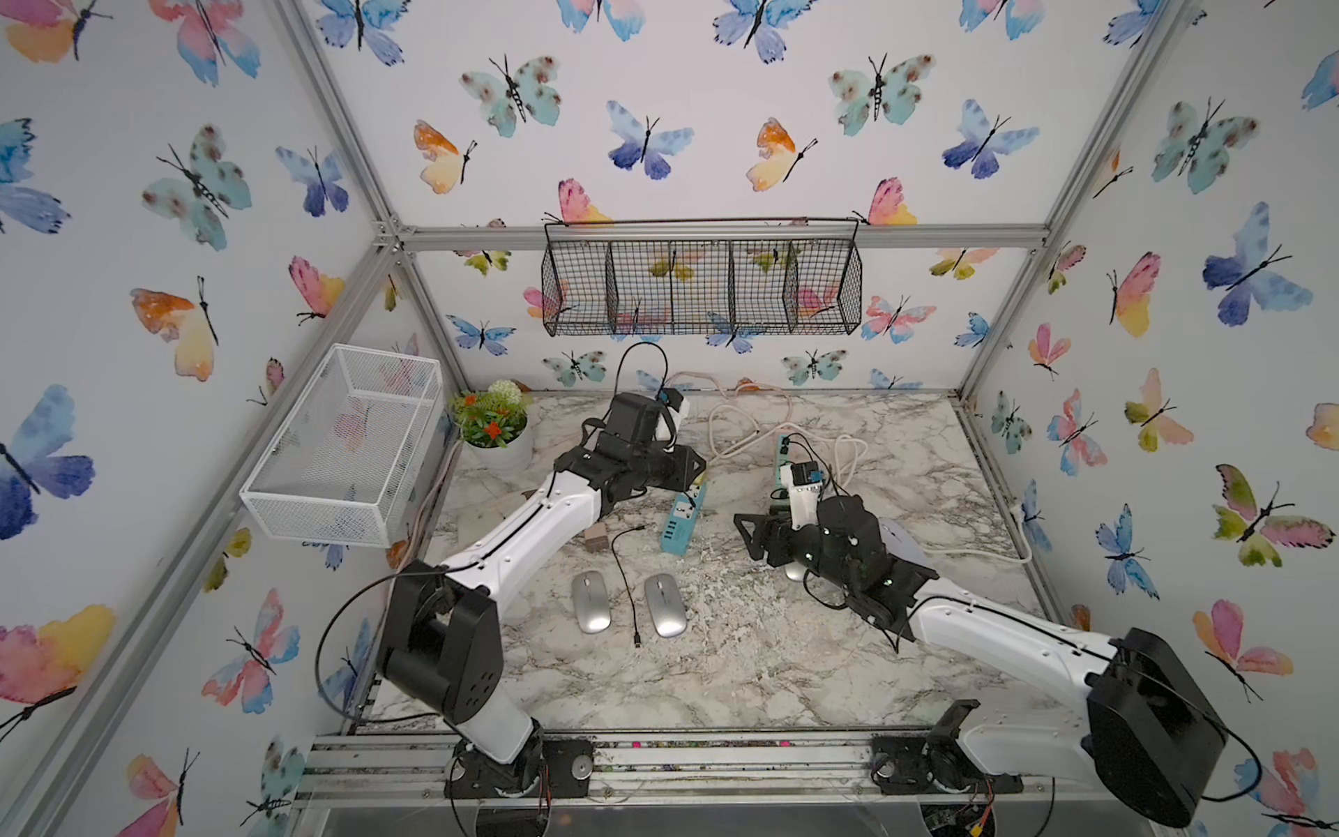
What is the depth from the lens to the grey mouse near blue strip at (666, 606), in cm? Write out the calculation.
Real span ≈ 11.1 cm
Edges: (658, 573), (674, 638)
Apparent span = sqrt((674 - 658)^2 + (638 - 573)^2) = 67 px
Focal length ≈ 530 px
Depth = focal length * real span / apparent span = 530 * 11.1 / 67 = 87.8 cm
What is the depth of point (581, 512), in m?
0.572
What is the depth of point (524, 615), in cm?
90.1
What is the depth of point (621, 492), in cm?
63.2
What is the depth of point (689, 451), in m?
0.743
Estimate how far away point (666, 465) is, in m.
0.742
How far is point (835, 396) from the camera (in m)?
1.242
